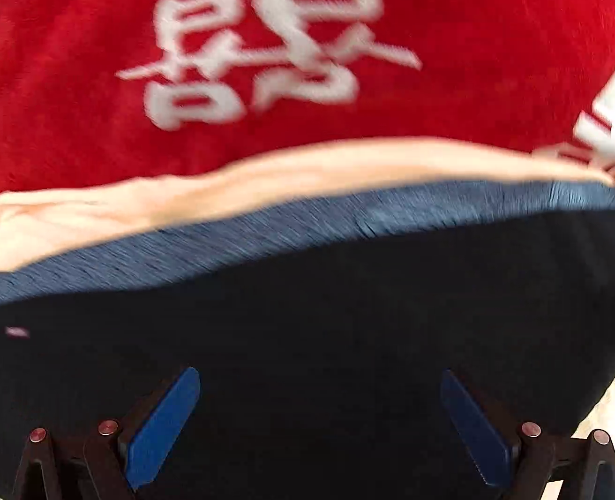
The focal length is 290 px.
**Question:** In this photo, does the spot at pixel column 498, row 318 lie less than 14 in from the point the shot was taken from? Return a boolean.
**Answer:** true

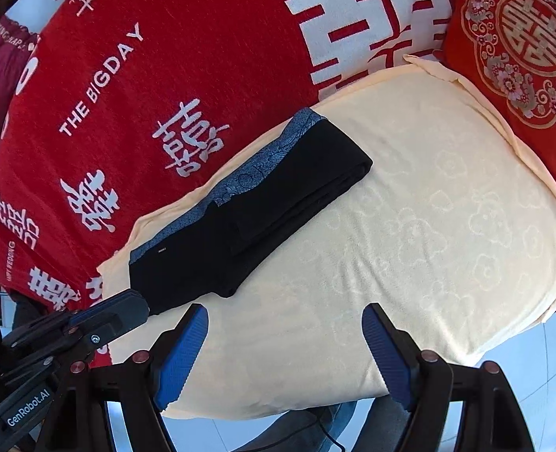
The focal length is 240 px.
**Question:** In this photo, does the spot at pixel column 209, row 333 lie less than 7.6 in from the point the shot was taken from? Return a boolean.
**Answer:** false

